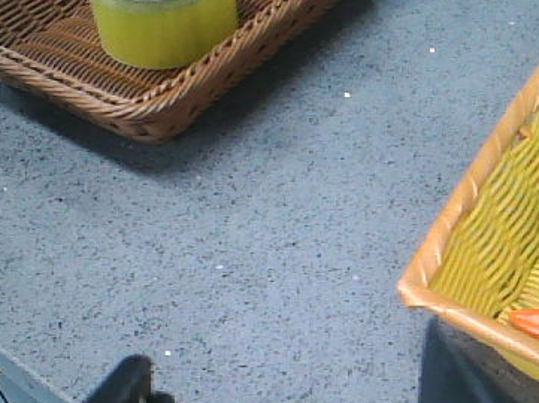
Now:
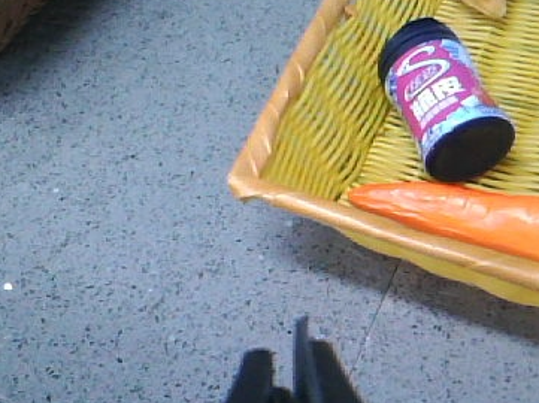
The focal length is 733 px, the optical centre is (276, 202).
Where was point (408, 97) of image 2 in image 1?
out of view
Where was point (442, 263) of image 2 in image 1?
out of view
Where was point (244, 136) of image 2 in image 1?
[403, 240]
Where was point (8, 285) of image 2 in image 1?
[168, 352]
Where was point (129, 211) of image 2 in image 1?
[285, 297]
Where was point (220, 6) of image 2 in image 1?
[388, 110]
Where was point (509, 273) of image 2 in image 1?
out of view
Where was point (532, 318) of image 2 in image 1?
out of view
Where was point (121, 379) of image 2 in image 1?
out of view
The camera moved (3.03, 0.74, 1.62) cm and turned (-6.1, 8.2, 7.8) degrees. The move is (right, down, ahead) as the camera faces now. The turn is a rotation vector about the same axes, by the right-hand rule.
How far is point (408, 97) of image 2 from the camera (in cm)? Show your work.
Same point in image 1: out of view, so can't triangulate
Depth by eye: about 37.7 cm
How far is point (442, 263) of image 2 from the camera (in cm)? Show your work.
Same point in image 1: out of view, so can't triangulate
Depth by eye: about 30.6 cm
